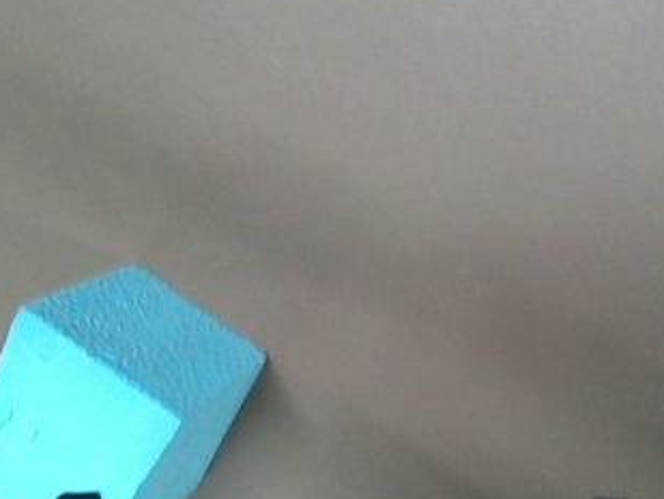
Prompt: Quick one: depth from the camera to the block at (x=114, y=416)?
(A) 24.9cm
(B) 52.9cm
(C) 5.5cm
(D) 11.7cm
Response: A

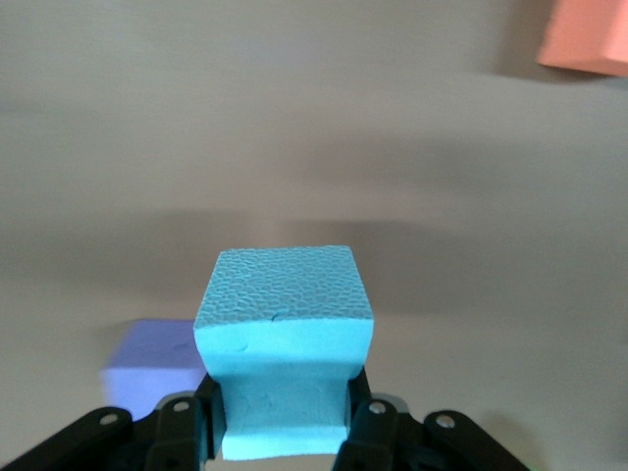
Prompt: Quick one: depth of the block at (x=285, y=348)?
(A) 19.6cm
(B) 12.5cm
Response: B

